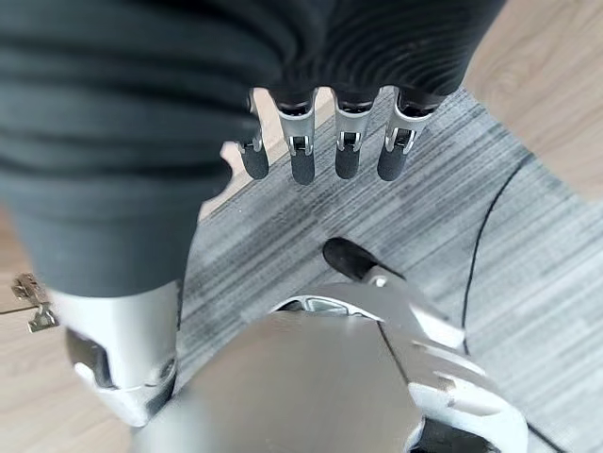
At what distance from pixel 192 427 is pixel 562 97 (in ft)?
1.871

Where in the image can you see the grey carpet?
[528,284]

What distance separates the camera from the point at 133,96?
0.150ft

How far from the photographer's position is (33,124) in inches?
1.72

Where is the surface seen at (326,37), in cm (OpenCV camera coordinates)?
(0.9, -4.5, 6.7)

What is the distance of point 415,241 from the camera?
0.587 m

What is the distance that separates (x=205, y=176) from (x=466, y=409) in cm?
9.8

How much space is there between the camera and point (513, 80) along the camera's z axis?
44.3cm

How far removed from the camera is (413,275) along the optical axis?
58.9 centimetres

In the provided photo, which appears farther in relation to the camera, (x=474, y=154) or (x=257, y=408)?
(x=474, y=154)

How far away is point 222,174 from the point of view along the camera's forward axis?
6.8 centimetres

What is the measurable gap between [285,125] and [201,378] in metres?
0.116

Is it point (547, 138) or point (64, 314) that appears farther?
point (547, 138)

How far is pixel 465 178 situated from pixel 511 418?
57.8 centimetres

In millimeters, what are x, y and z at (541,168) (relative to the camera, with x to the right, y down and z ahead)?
(471, -134, 553)

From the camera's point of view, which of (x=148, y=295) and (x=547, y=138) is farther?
(x=547, y=138)

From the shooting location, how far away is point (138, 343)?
0.228 ft

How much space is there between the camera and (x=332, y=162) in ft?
1.991
